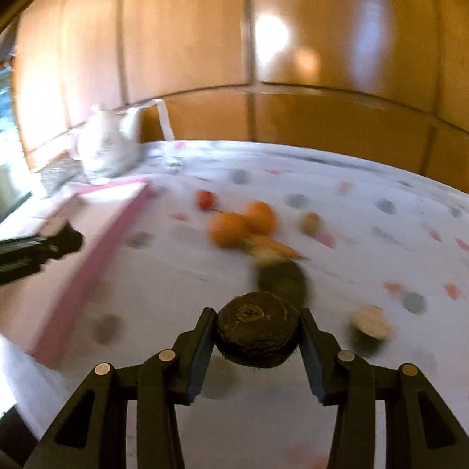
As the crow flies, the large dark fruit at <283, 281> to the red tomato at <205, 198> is 167 mm.
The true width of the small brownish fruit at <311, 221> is 27 mm.
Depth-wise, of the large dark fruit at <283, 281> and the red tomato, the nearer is the large dark fruit.
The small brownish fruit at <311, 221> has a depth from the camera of 243 mm.
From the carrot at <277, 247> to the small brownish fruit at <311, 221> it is 56 mm.
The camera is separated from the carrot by 219 mm.
